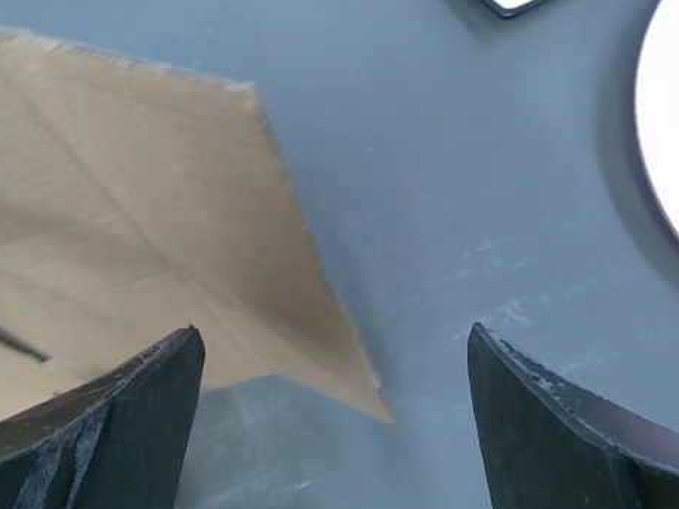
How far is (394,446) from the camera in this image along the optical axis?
244 millimetres

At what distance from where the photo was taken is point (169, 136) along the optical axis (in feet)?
0.395

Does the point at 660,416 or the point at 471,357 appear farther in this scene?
the point at 660,416

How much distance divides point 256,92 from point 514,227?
0.447 ft

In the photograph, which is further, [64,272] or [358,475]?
[358,475]

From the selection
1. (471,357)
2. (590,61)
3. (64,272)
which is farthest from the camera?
(590,61)

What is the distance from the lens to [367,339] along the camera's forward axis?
25.4cm

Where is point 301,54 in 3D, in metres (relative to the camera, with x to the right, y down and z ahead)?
(-0.018, -0.097, 0.281)

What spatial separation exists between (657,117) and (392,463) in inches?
7.20

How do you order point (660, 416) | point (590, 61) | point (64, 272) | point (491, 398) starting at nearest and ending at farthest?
point (491, 398) < point (64, 272) < point (660, 416) < point (590, 61)

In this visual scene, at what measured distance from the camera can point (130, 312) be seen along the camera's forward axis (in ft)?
0.628

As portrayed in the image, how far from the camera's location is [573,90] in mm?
264

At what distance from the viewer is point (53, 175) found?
0.443 ft

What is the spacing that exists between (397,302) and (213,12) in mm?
170

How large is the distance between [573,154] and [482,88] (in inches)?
2.02

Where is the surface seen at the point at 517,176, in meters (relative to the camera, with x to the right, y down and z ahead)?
(0.080, -0.035, 0.259)

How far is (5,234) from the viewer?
0.154 m

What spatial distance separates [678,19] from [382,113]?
131 mm

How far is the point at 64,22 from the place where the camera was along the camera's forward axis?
0.296 meters

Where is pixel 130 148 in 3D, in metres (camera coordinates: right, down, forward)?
(-0.045, -0.023, 0.126)

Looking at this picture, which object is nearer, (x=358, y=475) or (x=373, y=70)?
(x=358, y=475)

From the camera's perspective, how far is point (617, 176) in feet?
0.836

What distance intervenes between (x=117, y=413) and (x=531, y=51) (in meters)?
0.248
